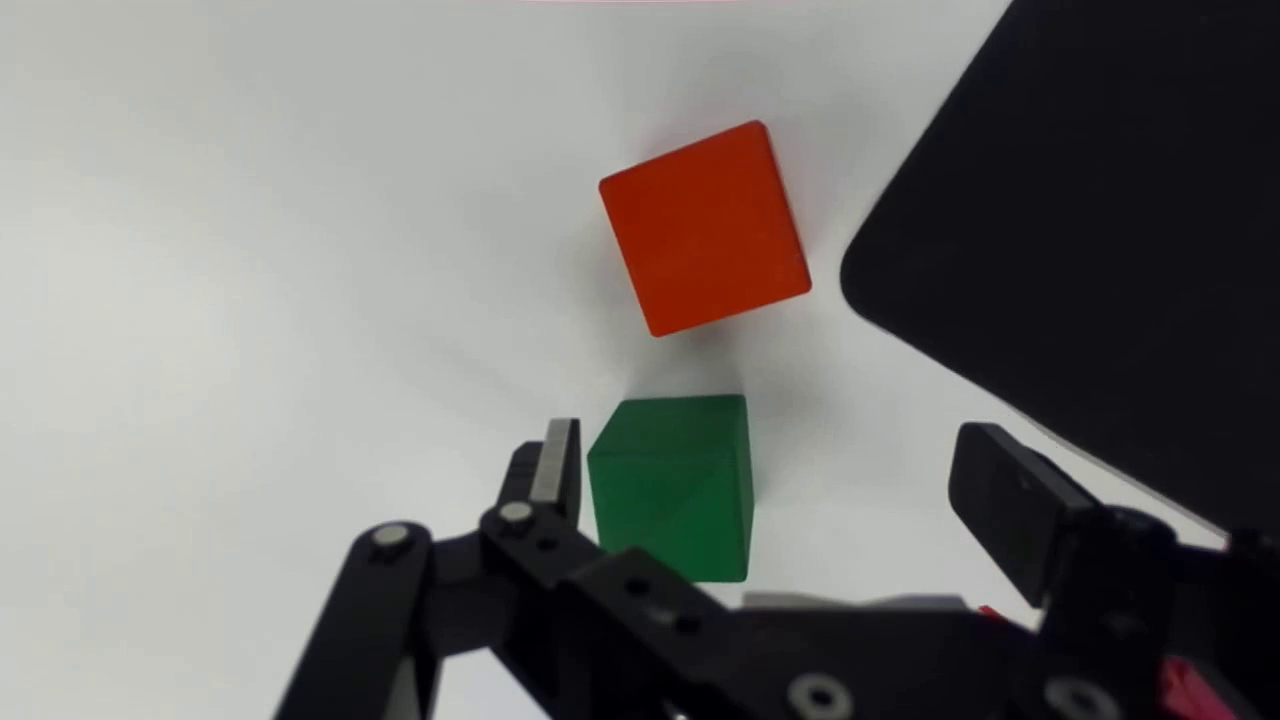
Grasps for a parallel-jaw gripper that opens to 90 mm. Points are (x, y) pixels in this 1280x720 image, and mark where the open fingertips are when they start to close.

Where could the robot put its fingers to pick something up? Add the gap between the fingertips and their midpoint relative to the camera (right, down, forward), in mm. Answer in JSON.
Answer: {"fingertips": [[614, 258], [825, 185]], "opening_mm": 74, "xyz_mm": [24, -46, 244]}

